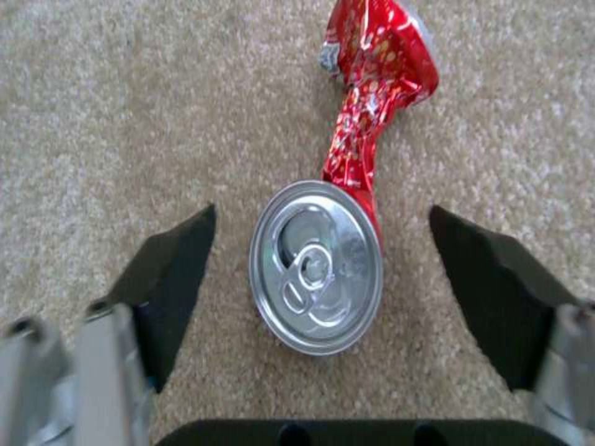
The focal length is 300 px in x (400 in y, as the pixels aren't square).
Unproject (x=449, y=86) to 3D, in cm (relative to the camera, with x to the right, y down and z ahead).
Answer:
(8.3, -5.7, 16.3)

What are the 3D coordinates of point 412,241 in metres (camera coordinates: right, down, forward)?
(0.055, 0.007, 0.143)

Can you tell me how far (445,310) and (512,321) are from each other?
0.051 metres

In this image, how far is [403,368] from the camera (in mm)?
129

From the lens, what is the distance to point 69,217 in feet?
0.539

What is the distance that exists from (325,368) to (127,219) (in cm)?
12.0

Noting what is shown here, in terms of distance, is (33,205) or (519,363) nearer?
(519,363)

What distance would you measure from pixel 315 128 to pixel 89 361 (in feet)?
0.424

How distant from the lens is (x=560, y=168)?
145 mm

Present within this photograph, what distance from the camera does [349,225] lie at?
12.7cm

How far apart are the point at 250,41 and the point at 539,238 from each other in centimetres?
17.5

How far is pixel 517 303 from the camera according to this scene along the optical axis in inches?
3.23

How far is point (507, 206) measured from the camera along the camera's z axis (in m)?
0.142

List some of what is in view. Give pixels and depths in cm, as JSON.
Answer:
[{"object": "crushed red can", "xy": [338, 247], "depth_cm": 12.8}]

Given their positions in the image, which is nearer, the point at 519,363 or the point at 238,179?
the point at 519,363

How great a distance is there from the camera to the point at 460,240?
0.107 m

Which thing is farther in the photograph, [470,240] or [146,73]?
[146,73]

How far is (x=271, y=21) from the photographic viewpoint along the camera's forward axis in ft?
0.616
